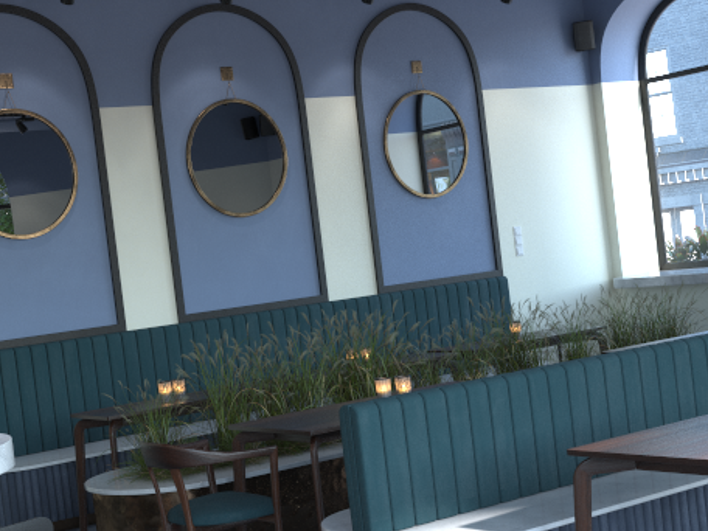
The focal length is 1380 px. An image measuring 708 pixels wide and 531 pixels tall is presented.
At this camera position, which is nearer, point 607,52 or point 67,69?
point 67,69

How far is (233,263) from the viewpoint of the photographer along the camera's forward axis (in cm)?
987

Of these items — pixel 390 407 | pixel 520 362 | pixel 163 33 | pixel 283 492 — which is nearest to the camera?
pixel 390 407

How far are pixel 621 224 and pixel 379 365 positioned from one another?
462 cm

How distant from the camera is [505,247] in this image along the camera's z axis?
1147 centimetres

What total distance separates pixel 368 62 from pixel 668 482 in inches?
227

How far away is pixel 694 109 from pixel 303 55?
365cm

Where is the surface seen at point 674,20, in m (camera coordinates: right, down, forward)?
(2.71, -2.08, 12.06)

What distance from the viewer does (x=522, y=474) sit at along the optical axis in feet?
18.4

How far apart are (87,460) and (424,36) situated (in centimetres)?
458

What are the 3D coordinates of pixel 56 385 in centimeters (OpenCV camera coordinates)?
(-195, 79, 889)

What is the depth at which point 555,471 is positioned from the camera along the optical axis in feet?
18.8

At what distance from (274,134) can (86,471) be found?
3.01 m

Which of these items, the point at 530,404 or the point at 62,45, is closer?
the point at 530,404

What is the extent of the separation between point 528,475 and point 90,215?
14.8 feet

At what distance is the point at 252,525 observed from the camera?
22.7 ft

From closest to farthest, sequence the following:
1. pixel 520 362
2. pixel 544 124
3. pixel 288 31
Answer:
pixel 520 362 < pixel 288 31 < pixel 544 124

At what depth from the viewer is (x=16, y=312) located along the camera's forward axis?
883 centimetres

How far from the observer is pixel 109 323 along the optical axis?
364 inches

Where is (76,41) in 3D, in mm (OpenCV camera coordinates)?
(-1871, -1516, 9222)

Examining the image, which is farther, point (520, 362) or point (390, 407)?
point (520, 362)

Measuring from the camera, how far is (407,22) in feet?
36.0

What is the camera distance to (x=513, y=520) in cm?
520
